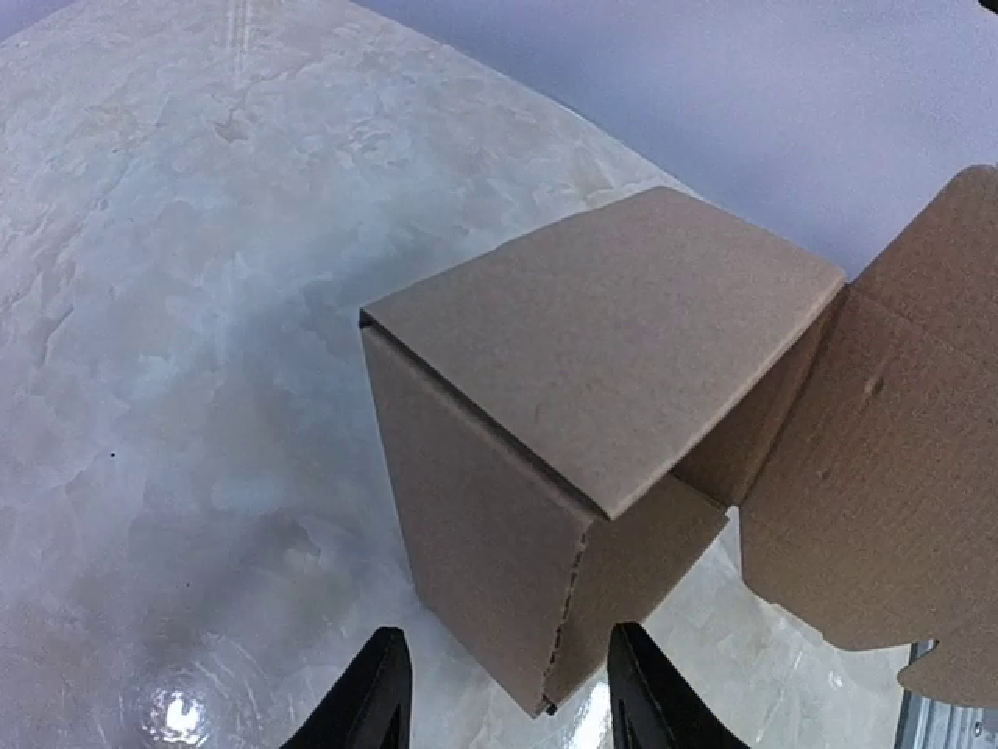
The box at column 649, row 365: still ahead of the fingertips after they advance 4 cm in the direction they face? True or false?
false
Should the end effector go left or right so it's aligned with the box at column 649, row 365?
right
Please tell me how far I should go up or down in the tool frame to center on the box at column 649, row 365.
4.9 cm up
